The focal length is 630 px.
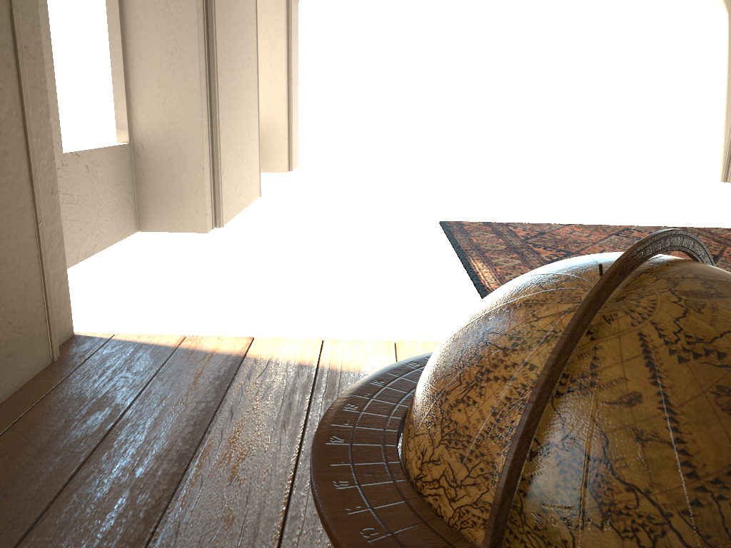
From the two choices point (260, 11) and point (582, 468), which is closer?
point (582, 468)

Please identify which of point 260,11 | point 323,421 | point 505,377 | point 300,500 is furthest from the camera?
point 260,11

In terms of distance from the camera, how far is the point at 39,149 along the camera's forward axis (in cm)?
407

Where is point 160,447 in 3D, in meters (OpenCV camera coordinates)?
(-1.02, 0.80, 3.14)

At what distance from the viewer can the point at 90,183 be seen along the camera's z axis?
686 cm

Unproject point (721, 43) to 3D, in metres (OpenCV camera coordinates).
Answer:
(9.26, -6.32, 16.47)

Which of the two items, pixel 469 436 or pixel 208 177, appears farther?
pixel 208 177

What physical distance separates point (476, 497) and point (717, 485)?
345mm

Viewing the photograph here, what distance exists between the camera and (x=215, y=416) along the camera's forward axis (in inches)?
136

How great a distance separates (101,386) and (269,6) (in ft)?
43.2

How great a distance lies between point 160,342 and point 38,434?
1350mm

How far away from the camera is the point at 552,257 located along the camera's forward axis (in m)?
7.31

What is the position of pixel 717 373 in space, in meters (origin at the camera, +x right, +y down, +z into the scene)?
(0.52, 0.13, 0.93)

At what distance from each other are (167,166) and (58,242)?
3947 mm

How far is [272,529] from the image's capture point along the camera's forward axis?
2.55 metres

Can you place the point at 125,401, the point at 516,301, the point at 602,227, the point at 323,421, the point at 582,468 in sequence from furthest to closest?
the point at 602,227 > the point at 125,401 > the point at 323,421 > the point at 516,301 > the point at 582,468

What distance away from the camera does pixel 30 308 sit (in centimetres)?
384

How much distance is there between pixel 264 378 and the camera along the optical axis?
13.0 ft

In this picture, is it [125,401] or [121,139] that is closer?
[125,401]

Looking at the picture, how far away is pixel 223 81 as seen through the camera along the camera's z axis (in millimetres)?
8583

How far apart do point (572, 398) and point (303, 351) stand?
139 inches

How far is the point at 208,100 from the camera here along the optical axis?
8.13 m

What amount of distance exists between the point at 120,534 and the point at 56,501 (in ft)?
1.31
